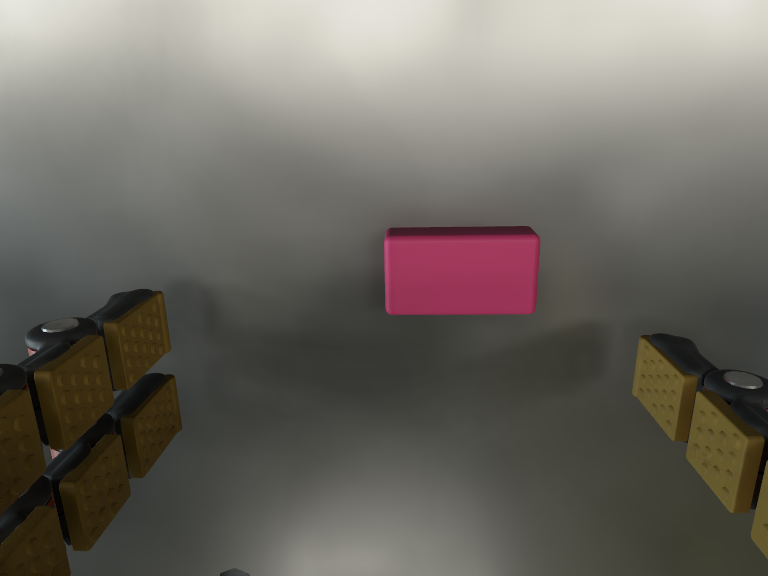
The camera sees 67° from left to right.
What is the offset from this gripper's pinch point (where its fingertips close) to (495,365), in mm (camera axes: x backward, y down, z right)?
(-21, 4, 32)

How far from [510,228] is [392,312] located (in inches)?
1.66

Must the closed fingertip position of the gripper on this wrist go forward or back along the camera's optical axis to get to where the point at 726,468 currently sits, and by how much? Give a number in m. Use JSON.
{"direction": "back", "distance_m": 0.049}

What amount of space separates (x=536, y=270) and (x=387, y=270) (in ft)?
0.138

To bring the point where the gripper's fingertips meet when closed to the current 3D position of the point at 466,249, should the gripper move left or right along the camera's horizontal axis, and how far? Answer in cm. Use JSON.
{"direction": "right", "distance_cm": 1.8}

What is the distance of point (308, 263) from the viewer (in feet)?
0.591

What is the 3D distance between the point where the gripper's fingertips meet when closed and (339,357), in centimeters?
3.0

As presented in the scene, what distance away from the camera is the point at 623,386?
0.189m

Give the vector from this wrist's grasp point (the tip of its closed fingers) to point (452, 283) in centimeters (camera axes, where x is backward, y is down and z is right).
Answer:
(0.2, -2.3, 1.5)

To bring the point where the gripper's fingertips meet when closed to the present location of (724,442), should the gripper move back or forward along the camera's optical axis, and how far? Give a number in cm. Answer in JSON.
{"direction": "back", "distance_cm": 4.9}

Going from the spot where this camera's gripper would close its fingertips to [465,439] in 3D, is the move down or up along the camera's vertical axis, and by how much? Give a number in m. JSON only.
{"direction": "down", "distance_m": 0.030}

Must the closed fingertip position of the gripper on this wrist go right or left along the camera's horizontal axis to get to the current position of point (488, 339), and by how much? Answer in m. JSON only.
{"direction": "right", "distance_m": 0.029}

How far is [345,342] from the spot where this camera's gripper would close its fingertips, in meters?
0.027

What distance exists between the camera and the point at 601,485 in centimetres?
20.1

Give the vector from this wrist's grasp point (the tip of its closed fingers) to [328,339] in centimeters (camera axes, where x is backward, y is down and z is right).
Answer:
(-2.0, -0.4, -2.3)

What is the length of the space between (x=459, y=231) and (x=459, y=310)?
0.023 m

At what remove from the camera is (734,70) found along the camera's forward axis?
0.158 meters

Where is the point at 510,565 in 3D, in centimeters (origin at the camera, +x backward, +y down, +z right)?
(-21.3, 10.2, 4.7)

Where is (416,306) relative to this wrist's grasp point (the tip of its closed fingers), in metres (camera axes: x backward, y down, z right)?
(-0.001, -0.016, 0.005)

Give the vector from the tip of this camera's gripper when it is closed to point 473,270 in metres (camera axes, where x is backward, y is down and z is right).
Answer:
(0.003, -0.026, 0.021)
